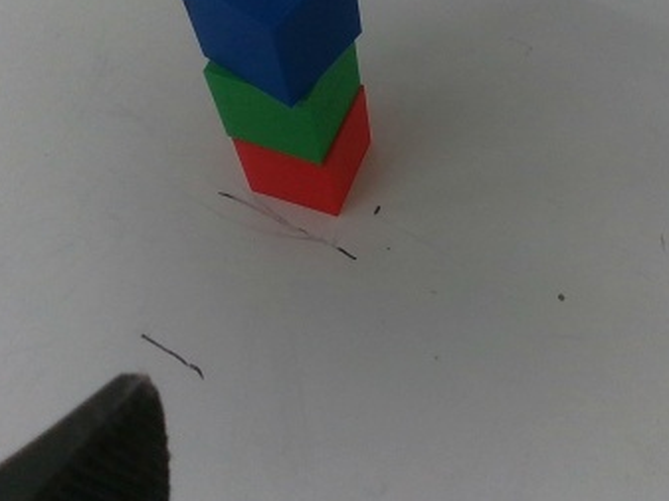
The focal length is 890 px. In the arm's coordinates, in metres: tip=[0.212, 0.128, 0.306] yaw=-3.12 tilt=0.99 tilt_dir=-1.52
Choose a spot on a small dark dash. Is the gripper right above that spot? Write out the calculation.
Small dark dash: pixel (171, 353)
Spot straight below the gripper: below the image
Gap right in the image ≈ -0.127 m
Gap up in the image ≈ 0.155 m
Image right, in the arm's axes = (cos(yaw), sin(yaw)) = (cos(-3.12), sin(-3.12)) = (-1.000, -0.022)
Image up, in the arm's axes = (-sin(yaw), cos(yaw)) = (0.022, -1.000)
Move = gap right * image right + gap up * image up = -0.127 * (-1.000, -0.022) + 0.155 * (0.022, -1.000) = (0.130, -0.152) m
Goal = tip + move = (0.212, 0.128) + (0.130, -0.152) = (0.342, -0.024) m
Length of the move = sqrt(0.130^2 + (-0.152)^2) = 0.200 m
Lined up (within 0.02 m)? 0.200 >= 0.02, so no
